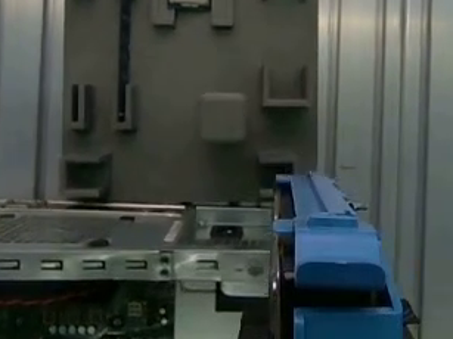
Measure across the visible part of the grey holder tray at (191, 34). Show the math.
True size: about 20.4 cm
Edge pixels: (65, 68), (316, 73)
Size in the image = sqrt((316 - 65)^2 + (73 - 68)^2) = 251 px
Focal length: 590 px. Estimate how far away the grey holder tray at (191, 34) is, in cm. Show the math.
Depth = focal length * true size / size in the image = 590 * 20.4 / 251 = 48.0 cm
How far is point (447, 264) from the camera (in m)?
0.503
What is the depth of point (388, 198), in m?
0.500
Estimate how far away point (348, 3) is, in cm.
50.4
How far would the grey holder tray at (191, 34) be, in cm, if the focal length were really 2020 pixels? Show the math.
Depth = focal length * true size / size in the image = 2020 * 20.4 / 251 = 164.2 cm
